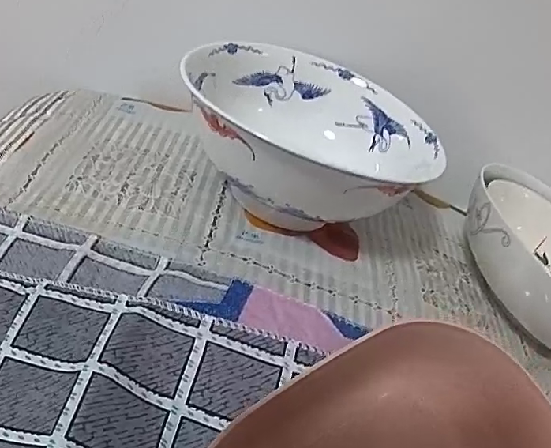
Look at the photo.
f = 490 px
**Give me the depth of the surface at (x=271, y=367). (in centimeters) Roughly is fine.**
22 centimeters

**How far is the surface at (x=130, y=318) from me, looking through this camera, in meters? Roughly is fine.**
0.21 meters

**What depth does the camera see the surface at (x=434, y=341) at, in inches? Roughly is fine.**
6 inches

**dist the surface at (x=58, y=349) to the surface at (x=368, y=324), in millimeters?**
177 millimeters

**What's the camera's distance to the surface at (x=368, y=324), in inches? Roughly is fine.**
11 inches

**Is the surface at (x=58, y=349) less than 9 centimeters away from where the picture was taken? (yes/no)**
no

